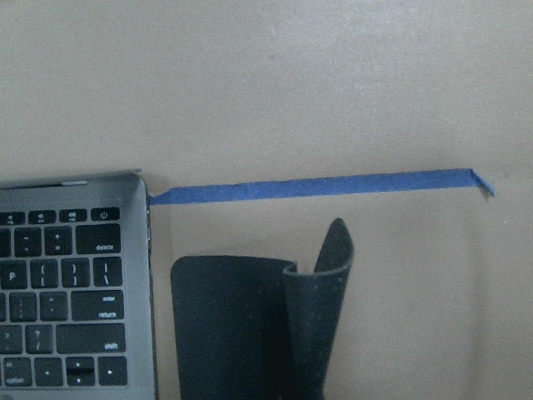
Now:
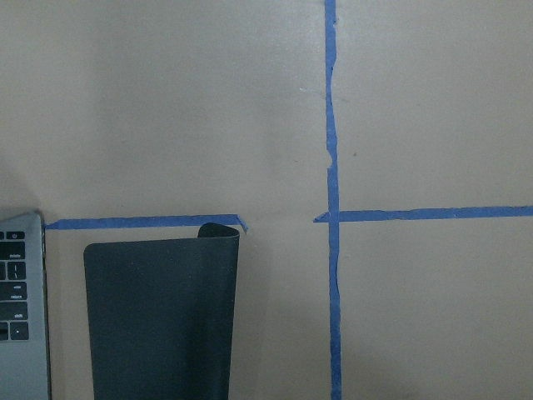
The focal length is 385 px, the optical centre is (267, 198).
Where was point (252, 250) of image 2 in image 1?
[500, 230]
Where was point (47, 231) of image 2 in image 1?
[154, 207]
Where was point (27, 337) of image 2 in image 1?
[124, 382]
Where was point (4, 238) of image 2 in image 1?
[88, 219]
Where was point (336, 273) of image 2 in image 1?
out of view
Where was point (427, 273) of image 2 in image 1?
out of view
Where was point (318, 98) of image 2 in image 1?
out of view
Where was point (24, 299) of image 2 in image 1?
[120, 319]
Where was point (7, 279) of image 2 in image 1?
[92, 286]
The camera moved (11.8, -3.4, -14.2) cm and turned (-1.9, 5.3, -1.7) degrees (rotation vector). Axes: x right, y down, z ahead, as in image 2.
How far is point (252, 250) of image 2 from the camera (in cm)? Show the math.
In image 1: (500, 230)
Lens distortion: small
Corrected for the turn = (500, 230) rotated by (1.9, -5.3, 1.7) degrees = (453, 222)
Parallax in x = 453 − 252 = 201 px
Pixels from centre = 453 − 267 = 186 px
Depth = (focal length × move right − pixels from centre × move ahead) ÷ parallax = (385 × 11.8 − 186 × (-14.2)) ÷ 201 = (4543 − (-2641.2)) ÷ 201 = 7184.2 ÷ 201 = 35.7 cm
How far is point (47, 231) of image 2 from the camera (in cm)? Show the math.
In image 1: (154, 207)
Lens distortion: small
Corrected for the turn = (154, 207) rotated by (1.9, -5.3, 1.7) degrees = (114, 190)
Parallax in x = 114 − 47 = 67 px
Pixels from centre = 114 − 267 = -153 px
Depth = (focal length × move right − pixels from centre × move ahead) ÷ parallax = (385 × 11.8 − (-153) × (-14.2)) ÷ 67 = (4543 − 2172.6) ÷ 67 = 2370.4 ÷ 67 = 35.4 cm
